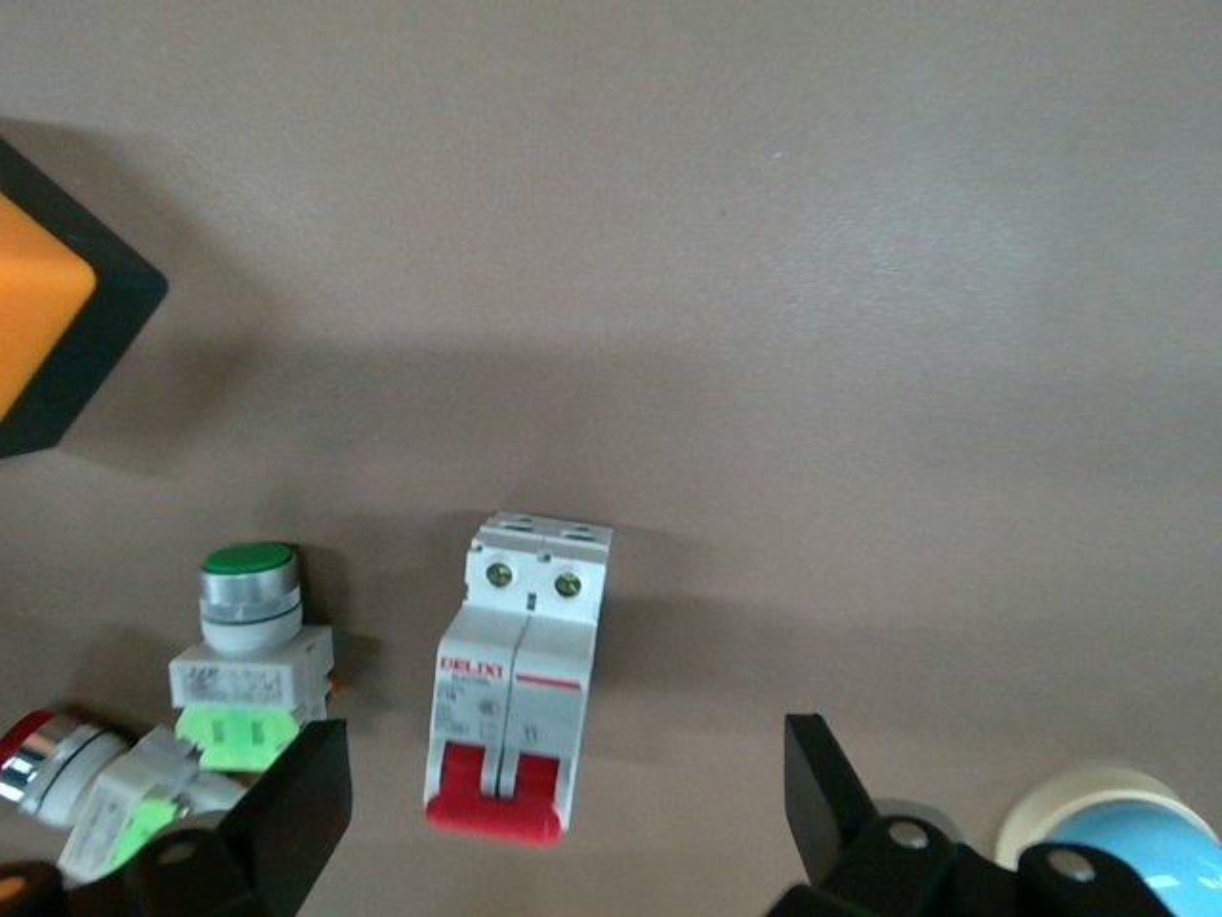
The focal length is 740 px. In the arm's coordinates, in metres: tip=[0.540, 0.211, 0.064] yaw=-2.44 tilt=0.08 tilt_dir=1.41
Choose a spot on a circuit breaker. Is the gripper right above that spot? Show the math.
Circuit breaker: at (514, 698)
Spot straight below the gripper: (571, 707)
Offset right in the picture: about -0.013 m
Offset up in the picture: about 0.003 m
Picture right, in the arm's axes = (cos(yaw), sin(yaw)) = (cos(-2.44), sin(-2.44)) = (-0.764, -0.645)
Picture up, in the arm's axes = (-sin(yaw), cos(yaw)) = (0.645, -0.764)
Move = offset right * picture right + offset up * picture up = -0.013 * (-0.764, -0.645) + 0.003 * (0.645, -0.764) = (0.012, 0.006) m
New position = tip + move = (0.540, 0.211) + (0.012, 0.006) = (0.552, 0.217) m
Distance to move = sqrt(0.012^2 + 0.006^2) = 0.013 m
Lined up (within 0.02 m)? 0.013 < 0.02, so yes
